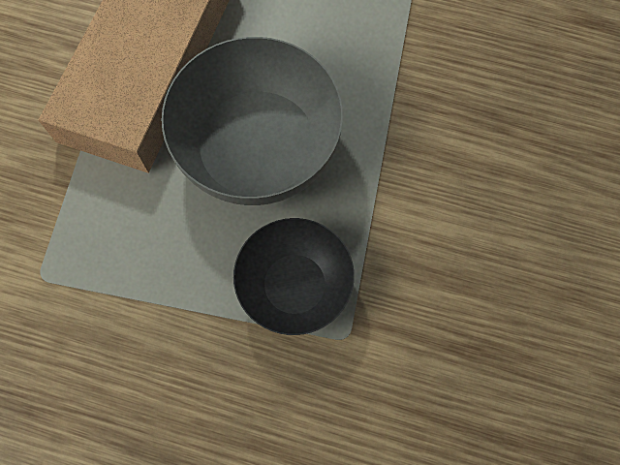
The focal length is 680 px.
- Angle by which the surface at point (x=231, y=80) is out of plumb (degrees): 35°
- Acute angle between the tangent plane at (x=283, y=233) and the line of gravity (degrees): 38°
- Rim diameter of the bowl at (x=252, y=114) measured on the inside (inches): 5.9in
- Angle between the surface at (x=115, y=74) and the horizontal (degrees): 0°
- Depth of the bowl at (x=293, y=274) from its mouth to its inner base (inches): 1.2in
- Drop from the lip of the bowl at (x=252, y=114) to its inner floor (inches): 2.1in
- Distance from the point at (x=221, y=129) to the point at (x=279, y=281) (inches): 6.1in
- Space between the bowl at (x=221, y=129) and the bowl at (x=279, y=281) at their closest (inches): 0.6in
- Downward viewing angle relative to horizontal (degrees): 71°
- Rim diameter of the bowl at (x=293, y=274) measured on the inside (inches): 3.9in
